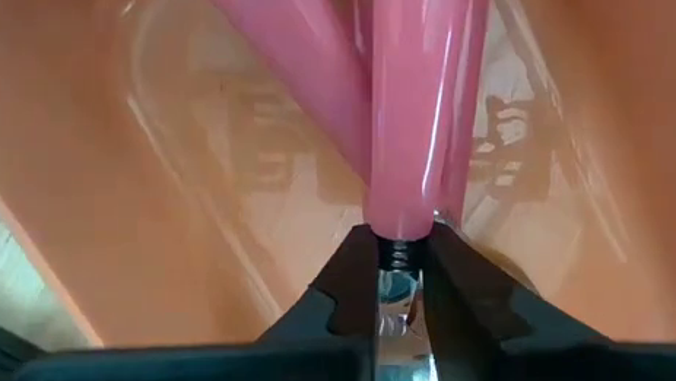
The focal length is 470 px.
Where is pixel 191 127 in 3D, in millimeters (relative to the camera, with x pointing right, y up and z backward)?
(-42, 18, -138)

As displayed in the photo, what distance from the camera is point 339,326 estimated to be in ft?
0.209

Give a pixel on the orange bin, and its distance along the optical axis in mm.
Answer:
[644,89], 108 mm

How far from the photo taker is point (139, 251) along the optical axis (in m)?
0.124

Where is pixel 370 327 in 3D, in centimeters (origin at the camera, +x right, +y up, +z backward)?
(0.4, -1.9, -6.5)

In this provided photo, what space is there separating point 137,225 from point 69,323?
0.209ft

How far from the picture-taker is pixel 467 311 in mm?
71

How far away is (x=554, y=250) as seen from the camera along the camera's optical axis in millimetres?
140

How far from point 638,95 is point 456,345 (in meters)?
0.079

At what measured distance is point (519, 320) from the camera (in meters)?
0.064

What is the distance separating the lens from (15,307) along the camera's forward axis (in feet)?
0.535

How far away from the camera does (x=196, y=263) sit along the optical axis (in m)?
0.142

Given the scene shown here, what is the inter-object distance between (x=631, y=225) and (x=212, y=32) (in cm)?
13.2

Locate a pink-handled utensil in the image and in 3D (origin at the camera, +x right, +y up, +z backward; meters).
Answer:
[413, 76], at (0.015, 0.022, -0.090)

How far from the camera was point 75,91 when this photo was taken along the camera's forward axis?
12.0 centimetres

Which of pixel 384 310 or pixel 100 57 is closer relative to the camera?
pixel 384 310

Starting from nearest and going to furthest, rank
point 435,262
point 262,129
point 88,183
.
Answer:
point 435,262 < point 88,183 < point 262,129

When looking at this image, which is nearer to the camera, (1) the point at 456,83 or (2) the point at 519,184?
(1) the point at 456,83

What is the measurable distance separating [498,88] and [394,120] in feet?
0.165
